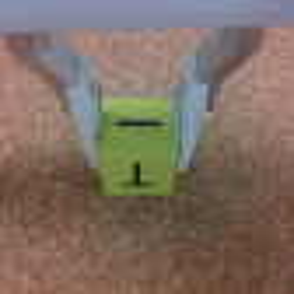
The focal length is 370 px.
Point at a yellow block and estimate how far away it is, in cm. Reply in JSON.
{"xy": [138, 148], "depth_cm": 16.5}
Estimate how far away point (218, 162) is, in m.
0.201
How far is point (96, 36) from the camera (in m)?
0.263
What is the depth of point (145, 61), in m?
0.249
